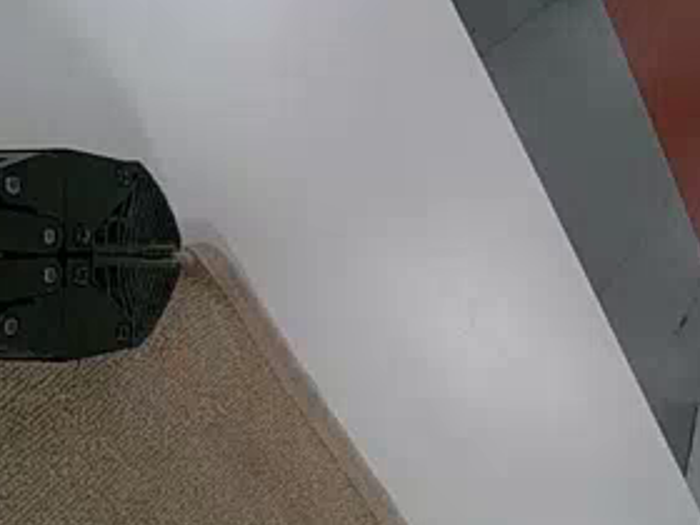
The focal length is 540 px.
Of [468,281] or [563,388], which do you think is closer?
[468,281]

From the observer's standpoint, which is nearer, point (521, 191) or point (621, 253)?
point (521, 191)

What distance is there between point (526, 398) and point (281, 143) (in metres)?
0.193

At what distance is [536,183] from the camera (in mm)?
305

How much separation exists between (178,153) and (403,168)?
10.5cm

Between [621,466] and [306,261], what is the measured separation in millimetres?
262

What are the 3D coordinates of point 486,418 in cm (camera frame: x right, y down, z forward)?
(7.2, 8.2, 28.4)

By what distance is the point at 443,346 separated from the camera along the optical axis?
0.882ft

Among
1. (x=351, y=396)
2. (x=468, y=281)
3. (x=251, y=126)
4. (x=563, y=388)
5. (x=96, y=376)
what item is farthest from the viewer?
(x=563, y=388)

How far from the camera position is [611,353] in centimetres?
34.1

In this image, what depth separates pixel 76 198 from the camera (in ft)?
0.480

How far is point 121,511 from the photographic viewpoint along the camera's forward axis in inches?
7.52

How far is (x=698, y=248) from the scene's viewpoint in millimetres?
1982

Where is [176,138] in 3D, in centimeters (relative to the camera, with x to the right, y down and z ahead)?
(-6.5, -4.6, 20.2)

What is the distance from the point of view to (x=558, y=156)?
1.549m

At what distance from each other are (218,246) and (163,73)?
67 mm

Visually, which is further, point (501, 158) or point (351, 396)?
point (501, 158)

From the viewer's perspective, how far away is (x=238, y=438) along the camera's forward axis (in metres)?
0.214

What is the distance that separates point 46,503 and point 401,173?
190 millimetres

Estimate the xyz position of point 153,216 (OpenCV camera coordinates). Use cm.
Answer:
(-6.4, -1.5, 17.6)

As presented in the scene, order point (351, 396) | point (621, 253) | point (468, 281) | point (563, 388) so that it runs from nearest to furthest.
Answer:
point (351, 396) < point (468, 281) < point (563, 388) < point (621, 253)

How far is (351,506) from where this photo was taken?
0.240 m

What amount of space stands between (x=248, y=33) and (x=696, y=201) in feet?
7.238
